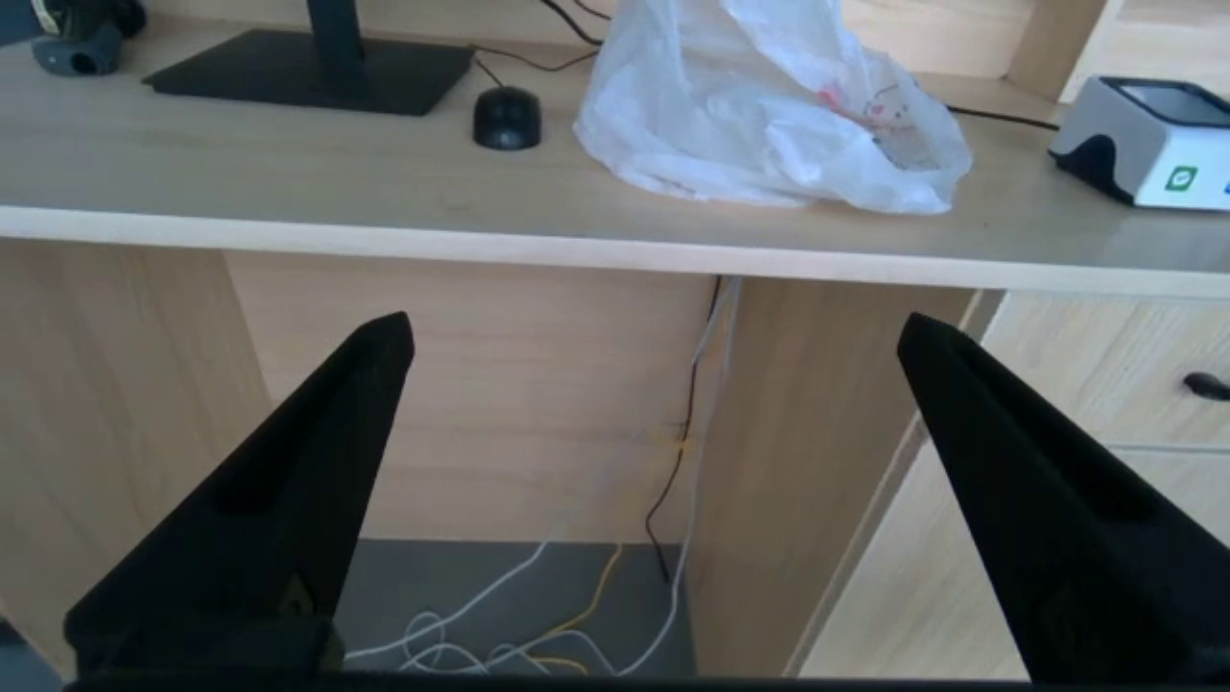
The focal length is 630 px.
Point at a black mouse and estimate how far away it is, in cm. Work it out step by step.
Location: (506, 108)
Endpoints: (473, 118), (541, 118)
Apparent span = 541 − 473 = 68 px
Physical span ≈ 4.9 cm
Distance from the camera = focal length × physical span ÷ apparent span = 630 × 4.9 ÷ 68 = 45.4 cm
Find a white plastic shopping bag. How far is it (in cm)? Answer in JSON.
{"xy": [744, 108], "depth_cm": 35.9}
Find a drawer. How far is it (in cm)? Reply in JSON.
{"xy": [1104, 352], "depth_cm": 41.7}
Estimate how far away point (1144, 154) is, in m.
0.441
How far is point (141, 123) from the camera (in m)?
0.444
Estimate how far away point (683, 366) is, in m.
0.991
